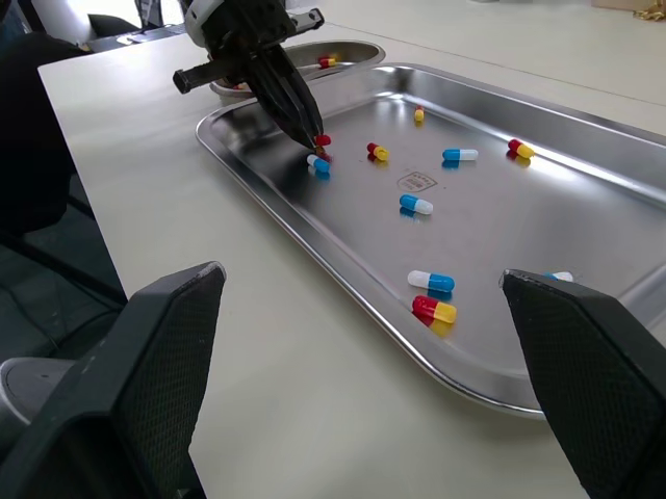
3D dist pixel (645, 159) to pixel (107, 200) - 0.34 m
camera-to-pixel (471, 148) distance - 0.29 m
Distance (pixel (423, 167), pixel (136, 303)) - 0.24 m
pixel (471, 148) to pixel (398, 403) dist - 0.21 m
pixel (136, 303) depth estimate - 0.07 m
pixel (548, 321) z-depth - 0.08 m
